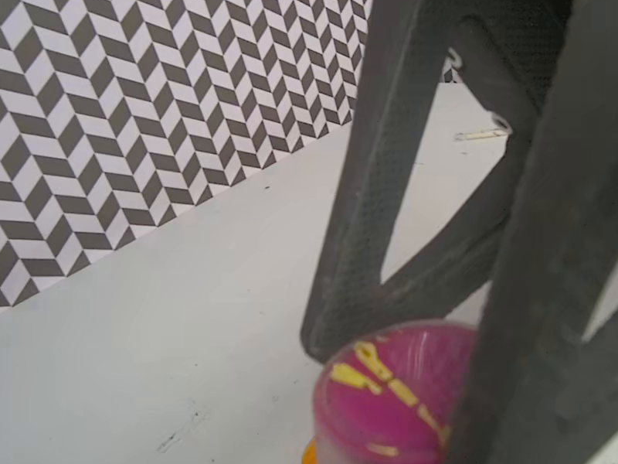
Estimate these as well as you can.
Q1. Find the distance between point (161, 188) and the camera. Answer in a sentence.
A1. Along the camera's viewing axis, point (161, 188) is 24 in out.

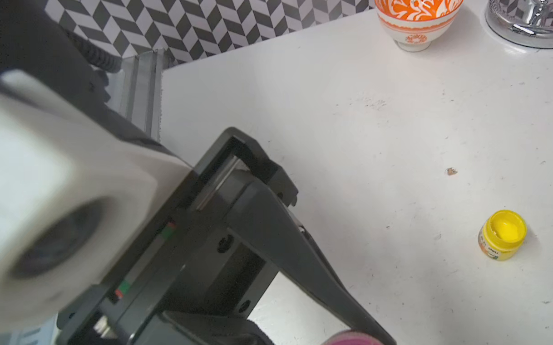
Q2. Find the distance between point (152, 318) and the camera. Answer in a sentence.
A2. Along the camera's viewing axis, point (152, 318) is 4 in out.

